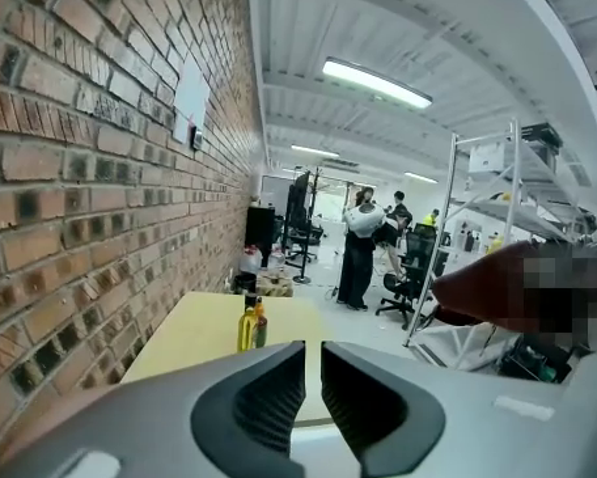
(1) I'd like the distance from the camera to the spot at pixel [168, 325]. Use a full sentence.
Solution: The spot at pixel [168, 325] sits 59.6 cm from the camera.
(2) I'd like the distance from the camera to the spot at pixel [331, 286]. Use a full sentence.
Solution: The spot at pixel [331, 286] sits 290.8 cm from the camera.
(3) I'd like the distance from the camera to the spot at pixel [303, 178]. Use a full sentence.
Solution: The spot at pixel [303, 178] sits 296.6 cm from the camera.
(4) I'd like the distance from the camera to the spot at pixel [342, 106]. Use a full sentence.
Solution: The spot at pixel [342, 106] sits 286.9 cm from the camera.
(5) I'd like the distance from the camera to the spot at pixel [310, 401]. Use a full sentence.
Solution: The spot at pixel [310, 401] sits 39.2 cm from the camera.
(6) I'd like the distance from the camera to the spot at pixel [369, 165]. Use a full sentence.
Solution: The spot at pixel [369, 165] sits 420.0 cm from the camera.
